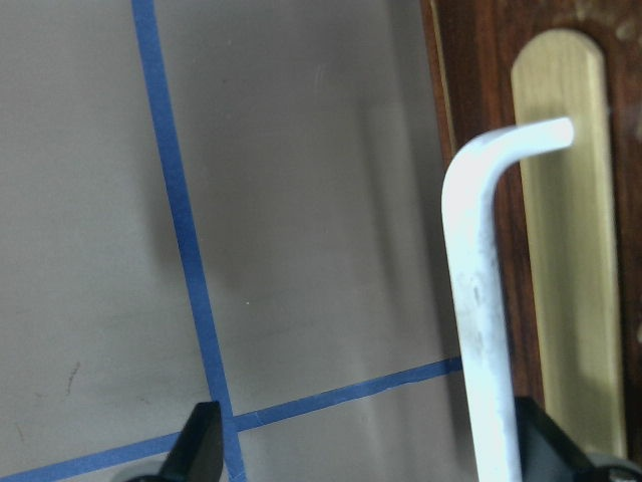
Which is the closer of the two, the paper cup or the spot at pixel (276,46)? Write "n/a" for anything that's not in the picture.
n/a
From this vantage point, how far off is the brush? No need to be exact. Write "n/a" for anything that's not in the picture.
n/a
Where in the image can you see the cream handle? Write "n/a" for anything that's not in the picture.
(473,261)
